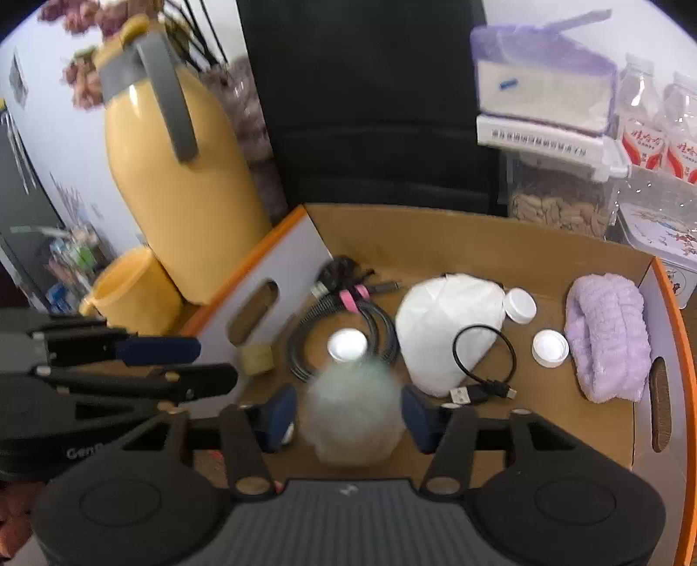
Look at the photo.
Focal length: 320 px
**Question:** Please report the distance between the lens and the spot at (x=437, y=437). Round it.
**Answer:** 9cm

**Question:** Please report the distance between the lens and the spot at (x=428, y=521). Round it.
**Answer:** 5cm

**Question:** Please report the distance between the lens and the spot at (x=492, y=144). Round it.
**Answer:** 20cm

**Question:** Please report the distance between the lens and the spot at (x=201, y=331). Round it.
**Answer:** 22cm

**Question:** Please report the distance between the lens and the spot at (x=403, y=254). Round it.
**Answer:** 29cm

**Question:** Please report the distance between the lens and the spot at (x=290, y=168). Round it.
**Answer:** 36cm

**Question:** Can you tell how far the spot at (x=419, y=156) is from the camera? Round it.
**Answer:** 28cm

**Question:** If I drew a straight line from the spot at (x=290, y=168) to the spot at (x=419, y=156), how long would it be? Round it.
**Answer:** 16cm

